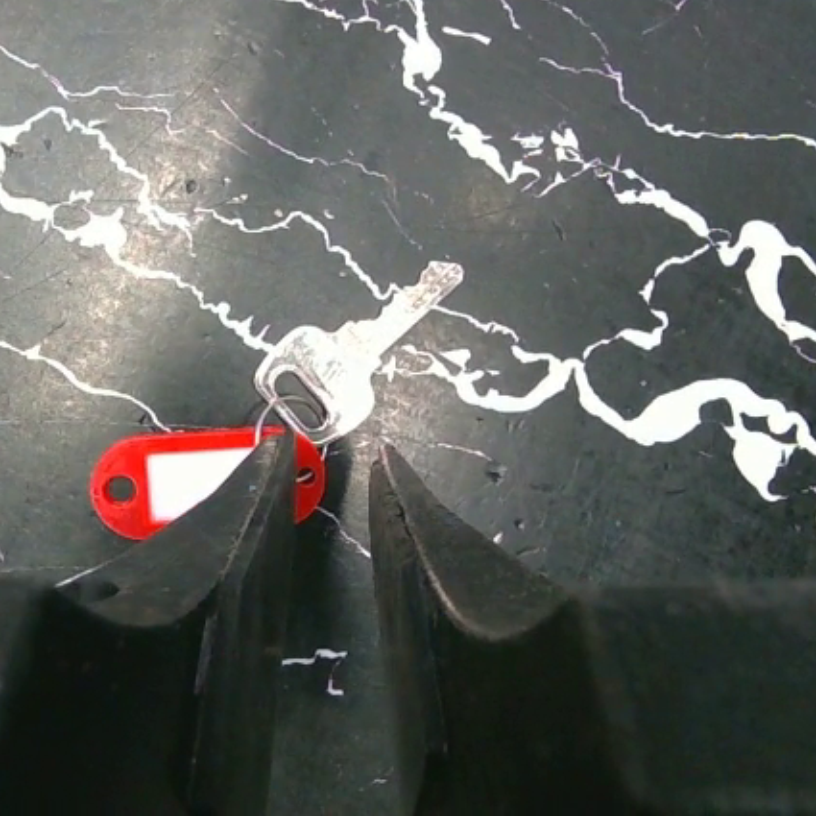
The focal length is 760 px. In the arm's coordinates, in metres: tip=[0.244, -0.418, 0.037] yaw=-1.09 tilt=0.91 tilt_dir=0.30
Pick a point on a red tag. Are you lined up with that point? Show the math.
Red tag: at (148, 479)
Spot straight below the gripper: (310, 448)
Gap right in the picture ≈ -0.035 m
Gap up in the picture ≈ -0.006 m
Picture right, in the arm's axes = (cos(yaw), sin(yaw)) = (cos(-1.09), sin(-1.09)) = (0.462, -0.887)
Picture up, in the arm's axes = (-sin(yaw), cos(yaw)) = (0.887, 0.462)
Move = gap right * picture right + gap up * picture up = -0.035 * (0.462, -0.887) + (-0.006) * (0.887, 0.462) = (-0.021, 0.028) m
New position = tip + move = (0.244, -0.418) + (-0.021, 0.028) = (0.223, -0.390) m
Distance to move = sqrt((-0.021)^2 + 0.028^2) = 0.035 m
Lined up (within 0.02 m)? 0.035 >= 0.02, so no
